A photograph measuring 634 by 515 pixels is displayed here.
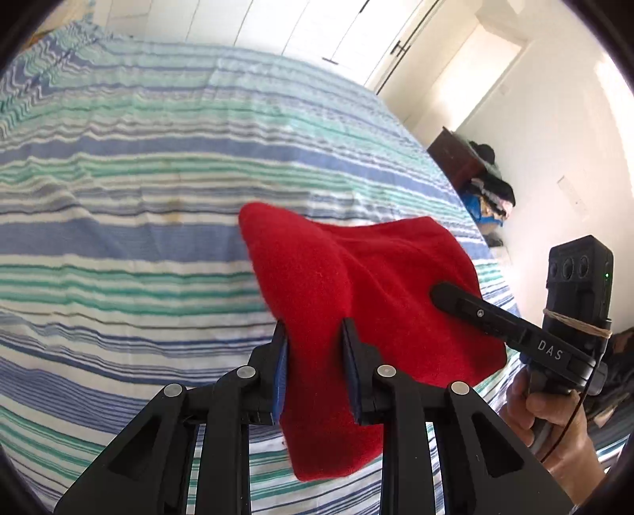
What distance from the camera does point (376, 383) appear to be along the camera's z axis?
7.6 cm

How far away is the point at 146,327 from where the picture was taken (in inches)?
7.41

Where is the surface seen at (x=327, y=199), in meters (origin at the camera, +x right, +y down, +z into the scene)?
(0.021, -0.100, 0.385)

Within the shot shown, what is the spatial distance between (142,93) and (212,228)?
495 millimetres

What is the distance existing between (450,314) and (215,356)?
0.205 m

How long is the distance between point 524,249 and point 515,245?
0.289ft

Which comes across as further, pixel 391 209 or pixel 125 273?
pixel 391 209

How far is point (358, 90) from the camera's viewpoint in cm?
105.7

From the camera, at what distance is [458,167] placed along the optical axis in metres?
1.485

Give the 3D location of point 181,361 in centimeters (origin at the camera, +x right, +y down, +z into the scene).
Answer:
(-12.1, 9.2, 18.6)

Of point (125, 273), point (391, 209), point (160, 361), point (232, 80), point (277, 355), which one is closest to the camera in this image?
point (277, 355)

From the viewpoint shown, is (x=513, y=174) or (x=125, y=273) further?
(x=513, y=174)

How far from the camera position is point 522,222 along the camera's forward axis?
4.409 feet

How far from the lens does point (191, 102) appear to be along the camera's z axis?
420mm

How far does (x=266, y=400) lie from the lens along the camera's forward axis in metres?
0.073

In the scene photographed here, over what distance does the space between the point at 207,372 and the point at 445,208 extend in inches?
26.44

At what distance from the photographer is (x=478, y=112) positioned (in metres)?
1.587
